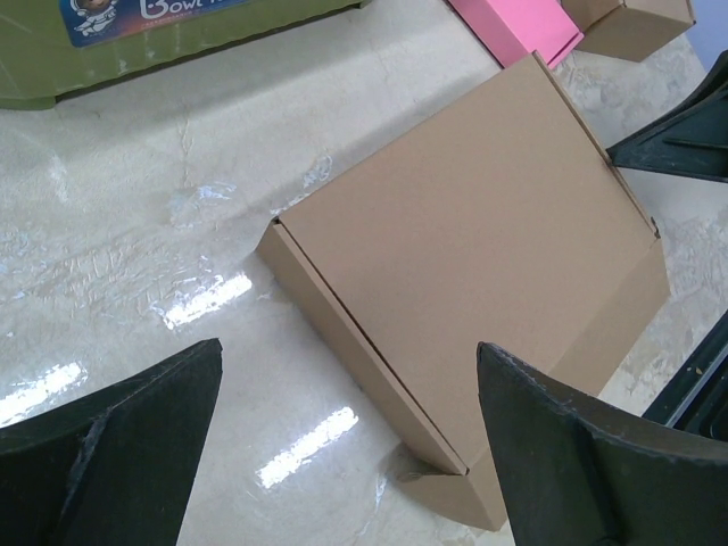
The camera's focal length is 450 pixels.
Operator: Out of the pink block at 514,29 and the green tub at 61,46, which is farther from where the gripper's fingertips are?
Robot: The pink block
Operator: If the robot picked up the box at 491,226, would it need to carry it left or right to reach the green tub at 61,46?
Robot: Left
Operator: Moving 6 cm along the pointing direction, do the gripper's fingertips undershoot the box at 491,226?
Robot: Yep
